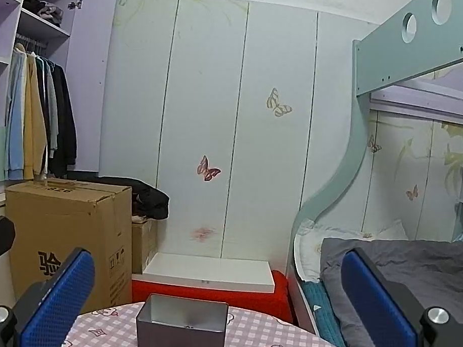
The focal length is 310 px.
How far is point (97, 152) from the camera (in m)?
1.630
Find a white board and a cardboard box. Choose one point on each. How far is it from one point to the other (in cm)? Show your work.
White board: pixel (272, 134), depth ≈ 162.4 cm
Cardboard box: pixel (143, 229), depth ≈ 140.0 cm
Gap across the image ≈ 78.1 cm
Depth gap = 162.4 - 140.0 = 22.4 cm
Straight-line distance = √(gap across the image² + depth gap²) = √(78.1² + 22.4²) = 81.2 cm
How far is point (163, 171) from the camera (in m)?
1.675
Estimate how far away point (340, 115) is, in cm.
158.9
